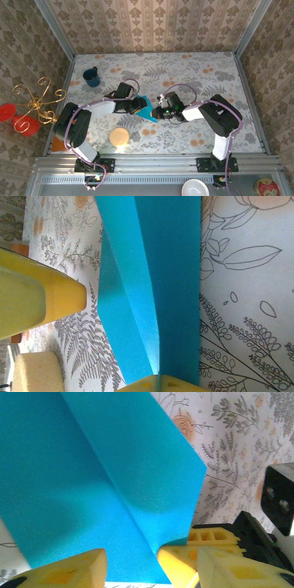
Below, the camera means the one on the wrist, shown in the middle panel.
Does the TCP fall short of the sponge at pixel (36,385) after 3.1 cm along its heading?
yep
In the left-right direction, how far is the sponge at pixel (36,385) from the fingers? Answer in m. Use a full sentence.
The left/right displacement of the sponge at pixel (36,385) relative to the tool tip is 0.126 m to the left.
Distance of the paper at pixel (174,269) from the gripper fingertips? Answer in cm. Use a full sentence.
From the fingertips, the distance to the paper at pixel (174,269) comes to 5.6 cm.
